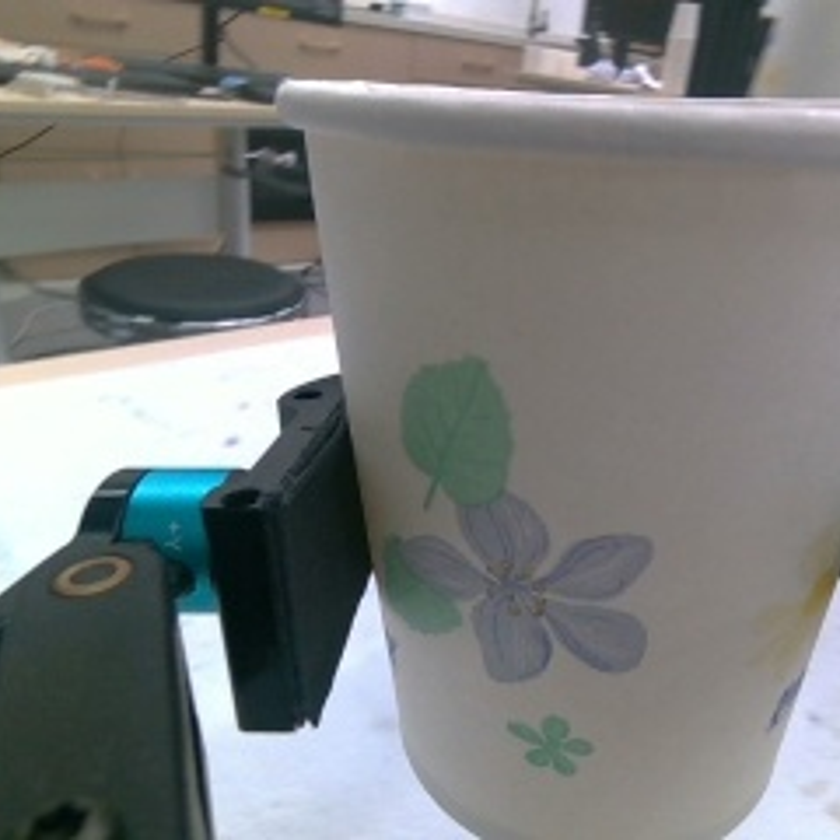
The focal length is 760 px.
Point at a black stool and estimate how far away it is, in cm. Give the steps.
Position in the image: (162, 295)
Edge pixels: (82, 304), (298, 280)
Span in pixels = √((298 - 82)² + (304 - 280)²) = 217 px
Actual span ≈ 29.9 cm
Distance = focal length · actual span / span in pixels = 760 · 29.9 / 217 = 104.7 cm
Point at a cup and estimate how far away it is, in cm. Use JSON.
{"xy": [631, 271], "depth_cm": 5.9}
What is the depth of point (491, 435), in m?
0.070
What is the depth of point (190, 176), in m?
1.780
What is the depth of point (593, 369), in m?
0.064
